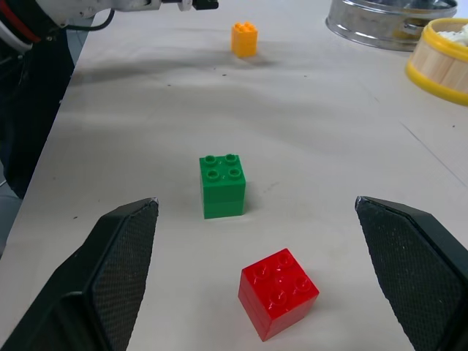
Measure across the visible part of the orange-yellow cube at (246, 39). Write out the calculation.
Real size ≈ 3.7 cm
Opposite edges: (231, 39), (257, 39)
Apparent size = 257 − 231 = 26 px
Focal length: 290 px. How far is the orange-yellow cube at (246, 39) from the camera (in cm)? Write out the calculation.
Depth = focal length × real size / apparent size = 290 × 3.7 / 26 = 41.3 cm
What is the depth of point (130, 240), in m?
0.075
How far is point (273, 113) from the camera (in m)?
0.320
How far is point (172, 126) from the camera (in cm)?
29.4
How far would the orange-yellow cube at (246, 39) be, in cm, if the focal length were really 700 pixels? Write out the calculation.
Depth = focal length × real size / apparent size = 700 × 3.7 / 26 = 99.6 cm
